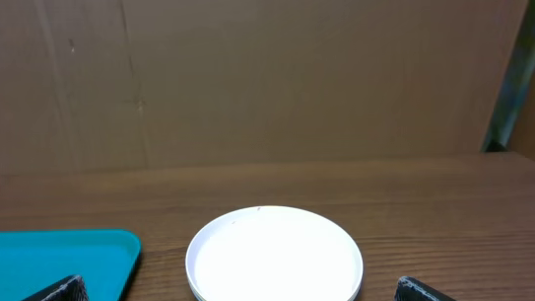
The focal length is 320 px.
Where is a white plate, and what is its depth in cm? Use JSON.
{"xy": [275, 267], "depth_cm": 35.1}
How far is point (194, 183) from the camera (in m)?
0.57
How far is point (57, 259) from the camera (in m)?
0.39
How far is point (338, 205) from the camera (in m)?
0.48
